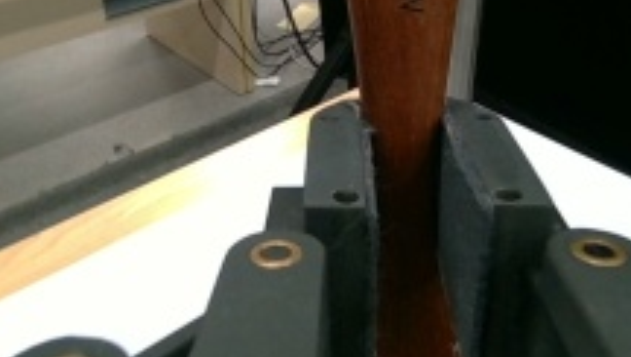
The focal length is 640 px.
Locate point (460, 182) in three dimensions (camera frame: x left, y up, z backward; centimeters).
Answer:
(-2.0, 0.0, -8.7)

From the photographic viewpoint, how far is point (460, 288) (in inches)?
3.51

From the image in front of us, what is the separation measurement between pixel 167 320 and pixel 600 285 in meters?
0.421

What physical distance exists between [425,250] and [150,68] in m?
1.989

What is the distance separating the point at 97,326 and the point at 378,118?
15.90 inches

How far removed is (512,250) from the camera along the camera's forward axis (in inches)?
3.04

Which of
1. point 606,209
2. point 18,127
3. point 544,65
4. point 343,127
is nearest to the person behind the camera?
point 343,127

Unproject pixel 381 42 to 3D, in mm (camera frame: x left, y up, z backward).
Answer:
(-10, 20, -91)

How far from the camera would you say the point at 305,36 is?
2047mm

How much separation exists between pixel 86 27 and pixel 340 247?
1541 mm

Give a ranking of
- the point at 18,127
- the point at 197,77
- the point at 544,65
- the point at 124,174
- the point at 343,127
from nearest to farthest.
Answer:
the point at 343,127 → the point at 544,65 → the point at 124,174 → the point at 18,127 → the point at 197,77

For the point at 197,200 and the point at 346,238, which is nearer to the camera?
the point at 346,238

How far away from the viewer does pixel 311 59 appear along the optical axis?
78.53 inches

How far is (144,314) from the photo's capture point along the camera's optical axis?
460 mm

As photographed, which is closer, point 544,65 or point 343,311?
point 343,311

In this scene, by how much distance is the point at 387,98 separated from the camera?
94 mm

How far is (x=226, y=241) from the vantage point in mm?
517

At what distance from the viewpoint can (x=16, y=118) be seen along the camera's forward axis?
5.801 feet

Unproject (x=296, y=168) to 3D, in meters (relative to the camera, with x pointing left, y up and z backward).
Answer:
(0.017, 0.011, -0.598)

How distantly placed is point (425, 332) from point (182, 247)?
425mm

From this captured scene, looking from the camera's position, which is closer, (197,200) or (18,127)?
(197,200)

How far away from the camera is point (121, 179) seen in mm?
1564

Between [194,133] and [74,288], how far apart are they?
4.144 ft
